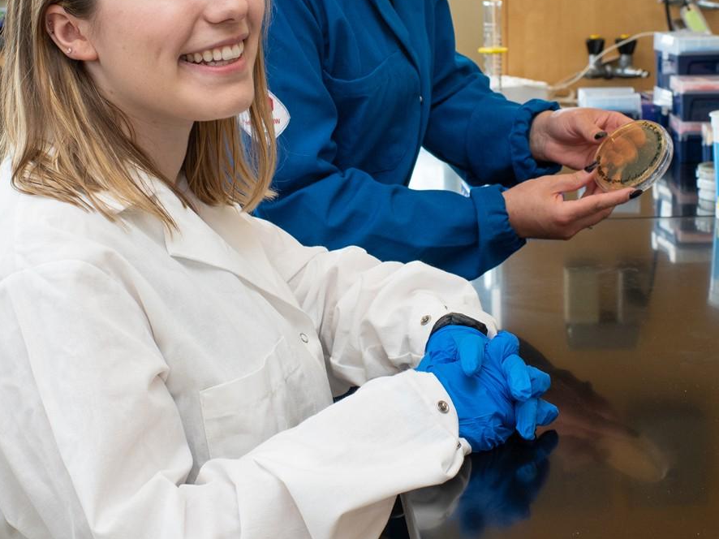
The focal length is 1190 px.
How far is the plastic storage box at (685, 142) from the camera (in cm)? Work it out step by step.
Endpoints: (678, 117), (679, 164)
Physical size ≈ 8.3 cm
Size in pixels = √((679 - 678)² + (164 - 117)²) = 47 px
Depth = focal length × physical size / size in pixels = 1190 × 8.3 / 47 = 210.1 cm
